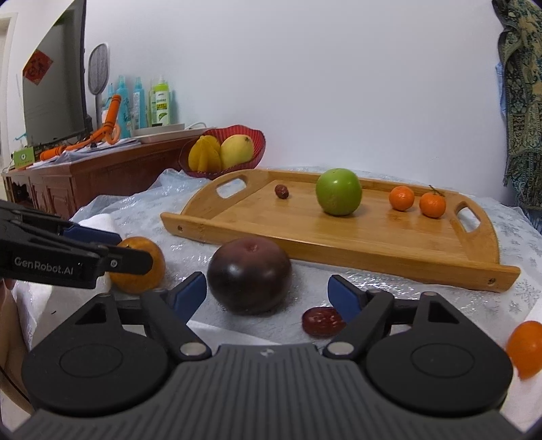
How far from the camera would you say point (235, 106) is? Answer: Approx. 0.771 meters.
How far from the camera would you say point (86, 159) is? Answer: Approx. 0.396 meters.
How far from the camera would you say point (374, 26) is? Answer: Approx. 0.510 meters.
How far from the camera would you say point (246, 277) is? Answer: Approx. 0.163 meters.
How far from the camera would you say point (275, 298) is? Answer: Approx. 0.169 meters.
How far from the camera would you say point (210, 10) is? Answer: Approx. 0.661 meters.
